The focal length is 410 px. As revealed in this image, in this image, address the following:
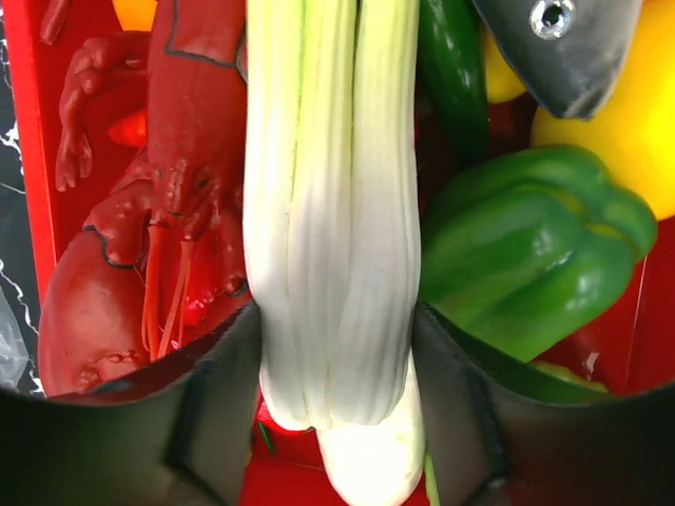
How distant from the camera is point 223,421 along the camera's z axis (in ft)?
0.314

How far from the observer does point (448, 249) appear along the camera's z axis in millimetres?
133

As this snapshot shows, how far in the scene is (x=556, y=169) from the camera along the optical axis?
4.95 inches

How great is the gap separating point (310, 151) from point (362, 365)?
0.220 feet

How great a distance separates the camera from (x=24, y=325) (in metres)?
0.293

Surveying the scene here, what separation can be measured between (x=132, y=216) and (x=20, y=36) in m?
0.093

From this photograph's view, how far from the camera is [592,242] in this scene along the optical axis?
0.116 meters

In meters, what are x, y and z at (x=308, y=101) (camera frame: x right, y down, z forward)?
(-0.009, -0.044, 0.115)

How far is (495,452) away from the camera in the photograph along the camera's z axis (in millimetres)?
69

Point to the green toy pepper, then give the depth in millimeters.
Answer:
[527, 253], 119 millimeters

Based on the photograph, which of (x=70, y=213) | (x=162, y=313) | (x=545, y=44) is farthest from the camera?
(x=70, y=213)

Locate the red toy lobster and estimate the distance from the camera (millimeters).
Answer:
(179, 158), 137 millimeters

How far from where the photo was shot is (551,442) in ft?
0.171

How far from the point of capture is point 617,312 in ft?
0.630

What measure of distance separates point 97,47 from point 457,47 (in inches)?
5.10

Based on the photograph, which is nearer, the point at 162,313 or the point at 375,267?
the point at 375,267

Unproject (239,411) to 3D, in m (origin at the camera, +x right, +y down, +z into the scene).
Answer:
(-0.028, 0.042, 0.111)

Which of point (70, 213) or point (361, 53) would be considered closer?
point (361, 53)

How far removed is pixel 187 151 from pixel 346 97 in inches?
2.26
